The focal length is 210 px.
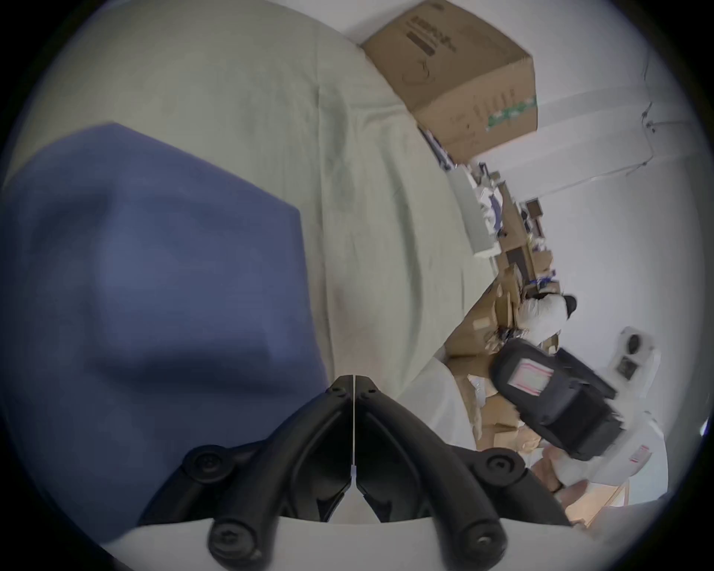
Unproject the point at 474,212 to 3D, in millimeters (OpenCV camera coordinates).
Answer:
(336, -213, 525)

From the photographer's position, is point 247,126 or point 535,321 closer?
point 247,126

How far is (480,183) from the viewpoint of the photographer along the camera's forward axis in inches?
34.72

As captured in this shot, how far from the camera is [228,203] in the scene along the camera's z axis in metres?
0.106

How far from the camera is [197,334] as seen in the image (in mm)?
84

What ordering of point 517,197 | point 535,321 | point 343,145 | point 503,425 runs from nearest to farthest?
1. point 343,145
2. point 503,425
3. point 535,321
4. point 517,197

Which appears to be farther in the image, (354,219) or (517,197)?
(517,197)

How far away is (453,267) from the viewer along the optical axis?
14.35 inches

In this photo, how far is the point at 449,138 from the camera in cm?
66.9

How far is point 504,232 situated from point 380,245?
1350 millimetres

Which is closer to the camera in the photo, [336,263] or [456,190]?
[336,263]

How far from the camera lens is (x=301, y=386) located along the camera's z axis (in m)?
0.122

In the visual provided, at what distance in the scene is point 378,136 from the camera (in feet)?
0.893

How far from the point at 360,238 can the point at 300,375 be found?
0.125 metres

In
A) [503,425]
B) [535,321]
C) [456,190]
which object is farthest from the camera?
[535,321]

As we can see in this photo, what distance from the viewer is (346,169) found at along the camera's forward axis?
0.633ft

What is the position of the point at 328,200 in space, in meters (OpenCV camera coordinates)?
(-0.024, -0.073, 0.169)

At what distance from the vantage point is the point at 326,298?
0.494 feet

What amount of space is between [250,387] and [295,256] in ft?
0.285

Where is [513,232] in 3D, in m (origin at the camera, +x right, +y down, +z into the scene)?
(1.166, -0.404, 1.271)

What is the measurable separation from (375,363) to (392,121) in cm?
44.1

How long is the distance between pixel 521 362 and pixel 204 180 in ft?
0.700
